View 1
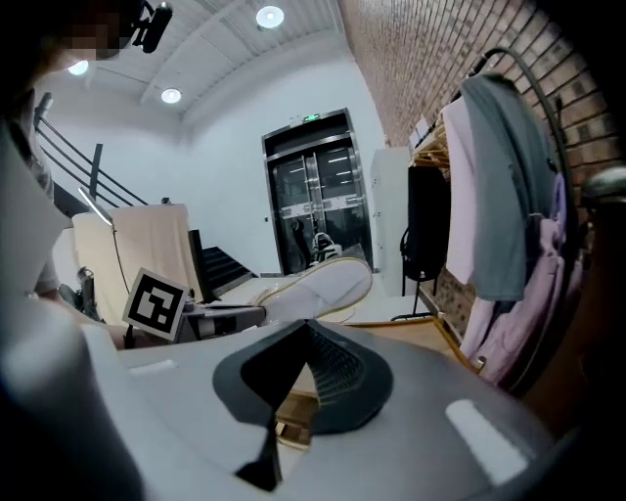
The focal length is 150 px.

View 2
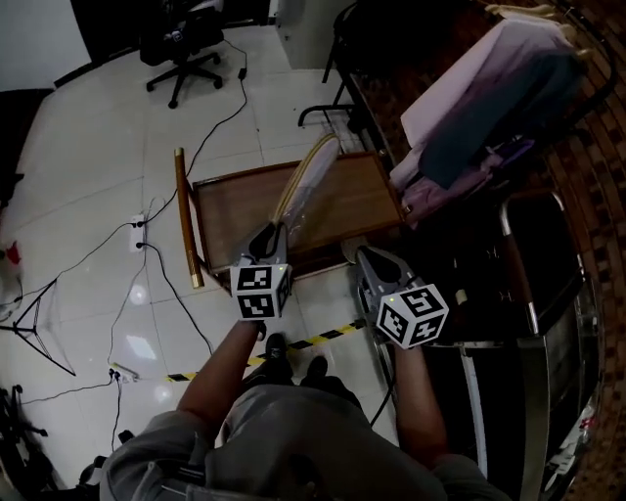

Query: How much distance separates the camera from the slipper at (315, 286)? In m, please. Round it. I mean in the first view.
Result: About 0.3 metres.
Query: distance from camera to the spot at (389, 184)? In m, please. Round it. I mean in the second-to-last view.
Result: About 1.5 metres.
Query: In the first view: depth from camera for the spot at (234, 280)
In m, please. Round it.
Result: About 3.0 metres.
